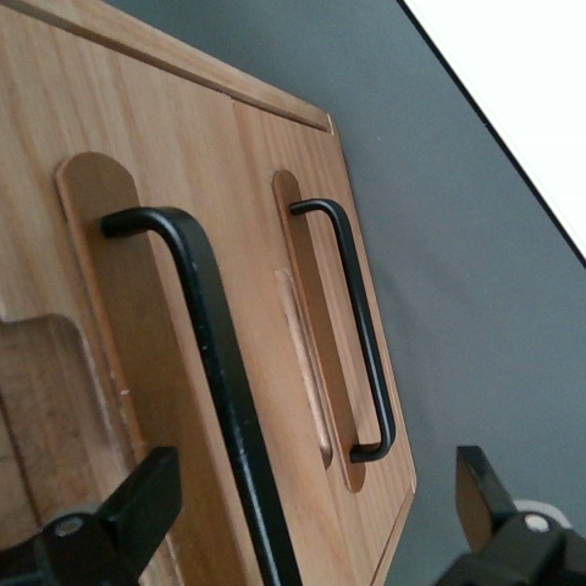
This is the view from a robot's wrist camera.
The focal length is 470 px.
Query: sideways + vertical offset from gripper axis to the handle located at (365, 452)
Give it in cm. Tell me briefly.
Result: Move the gripper 2.4 cm right and 6.7 cm down.
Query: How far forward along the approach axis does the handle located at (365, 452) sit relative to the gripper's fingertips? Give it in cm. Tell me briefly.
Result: About 13.9 cm, forward only.
